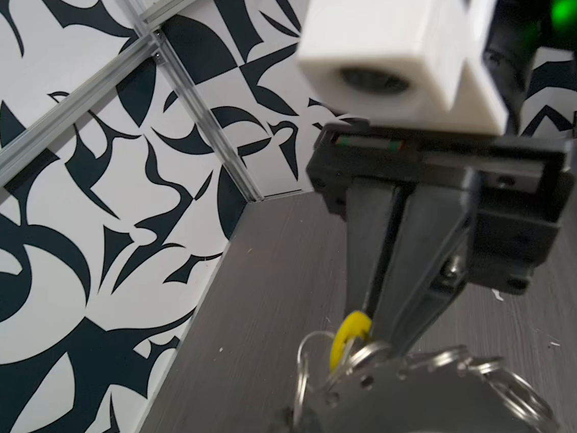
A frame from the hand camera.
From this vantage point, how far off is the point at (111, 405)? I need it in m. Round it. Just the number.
0.58
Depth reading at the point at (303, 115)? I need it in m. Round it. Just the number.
0.78
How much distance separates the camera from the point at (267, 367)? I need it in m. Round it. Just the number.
0.55
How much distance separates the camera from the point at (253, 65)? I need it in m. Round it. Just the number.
0.74
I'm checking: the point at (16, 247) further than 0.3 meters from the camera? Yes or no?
yes
